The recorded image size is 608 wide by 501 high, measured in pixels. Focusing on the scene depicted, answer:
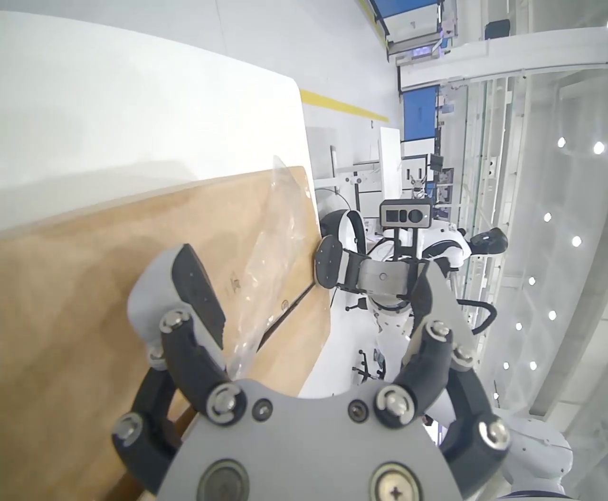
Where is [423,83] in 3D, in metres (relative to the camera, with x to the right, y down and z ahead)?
(2.503, -3.708, 4.843)

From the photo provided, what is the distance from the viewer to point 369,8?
3.13m

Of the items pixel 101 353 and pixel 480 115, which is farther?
pixel 480 115

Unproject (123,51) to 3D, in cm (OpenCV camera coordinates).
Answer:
(-19.5, -20.7, 21.5)

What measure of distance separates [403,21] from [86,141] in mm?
5284

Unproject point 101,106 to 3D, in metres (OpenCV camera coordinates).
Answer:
(-0.203, -0.141, 0.205)

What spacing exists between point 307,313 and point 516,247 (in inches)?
292.64

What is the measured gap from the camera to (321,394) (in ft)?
8.05

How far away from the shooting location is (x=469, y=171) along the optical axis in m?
5.66

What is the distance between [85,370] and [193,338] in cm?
6.0

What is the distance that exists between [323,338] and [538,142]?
7.18 m

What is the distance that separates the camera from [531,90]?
4.41m

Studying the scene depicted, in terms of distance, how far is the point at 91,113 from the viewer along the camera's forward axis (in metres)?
0.20

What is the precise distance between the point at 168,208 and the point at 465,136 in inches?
282.33

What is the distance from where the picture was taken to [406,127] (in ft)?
18.36

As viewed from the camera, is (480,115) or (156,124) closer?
(156,124)

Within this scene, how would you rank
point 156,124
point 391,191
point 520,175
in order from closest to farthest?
point 156,124, point 391,191, point 520,175

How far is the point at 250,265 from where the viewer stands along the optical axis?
0.556 feet

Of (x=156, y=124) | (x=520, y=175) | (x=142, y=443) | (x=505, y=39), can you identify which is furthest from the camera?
(x=520, y=175)

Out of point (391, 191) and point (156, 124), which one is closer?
point (156, 124)

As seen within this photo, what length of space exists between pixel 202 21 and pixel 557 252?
24.152 ft

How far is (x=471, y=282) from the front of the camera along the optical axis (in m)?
6.28

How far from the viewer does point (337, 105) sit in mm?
2425
